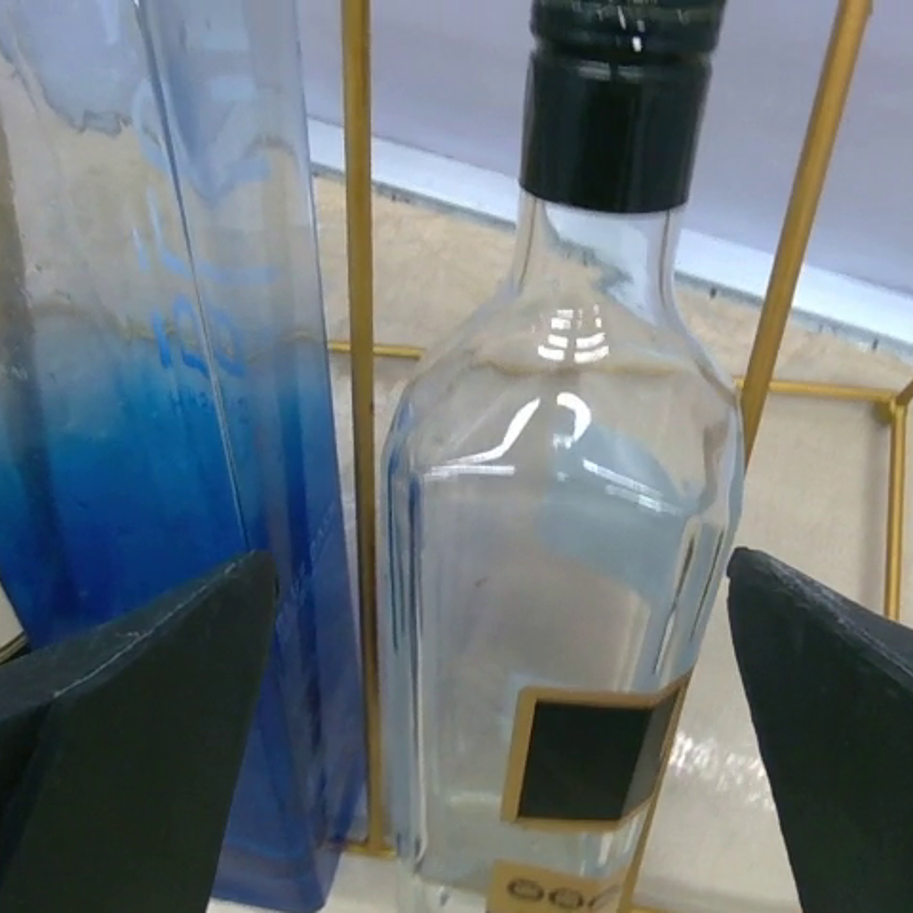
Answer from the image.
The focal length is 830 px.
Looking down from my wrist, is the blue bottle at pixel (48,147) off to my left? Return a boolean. True
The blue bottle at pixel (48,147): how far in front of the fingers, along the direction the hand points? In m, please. Approx. 0.025 metres.
